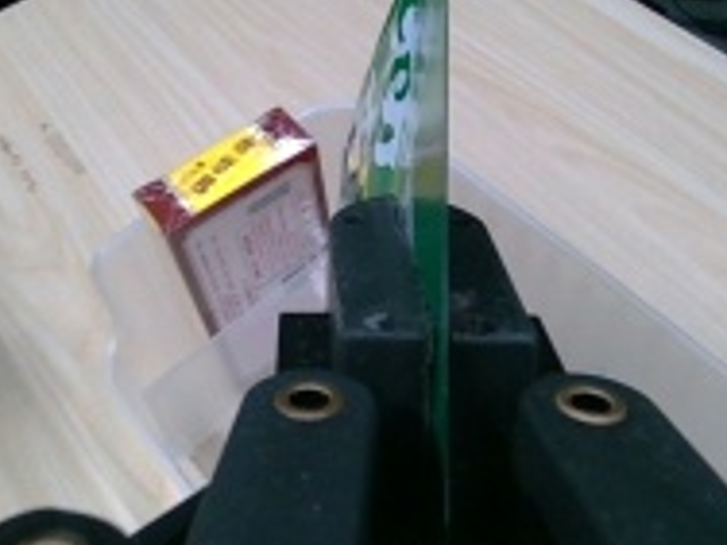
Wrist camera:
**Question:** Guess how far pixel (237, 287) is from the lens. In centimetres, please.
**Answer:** 30.2

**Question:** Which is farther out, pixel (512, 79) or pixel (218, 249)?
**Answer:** pixel (512, 79)

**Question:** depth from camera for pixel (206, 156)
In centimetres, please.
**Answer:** 27.4

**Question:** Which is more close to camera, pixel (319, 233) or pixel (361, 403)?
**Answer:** pixel (361, 403)

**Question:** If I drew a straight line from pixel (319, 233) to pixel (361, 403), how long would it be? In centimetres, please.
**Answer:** 24.5

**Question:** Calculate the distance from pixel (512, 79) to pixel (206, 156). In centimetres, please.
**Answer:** 23.4

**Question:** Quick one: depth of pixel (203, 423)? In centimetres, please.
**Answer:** 34.2

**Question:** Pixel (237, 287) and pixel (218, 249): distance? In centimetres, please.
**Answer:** 2.7

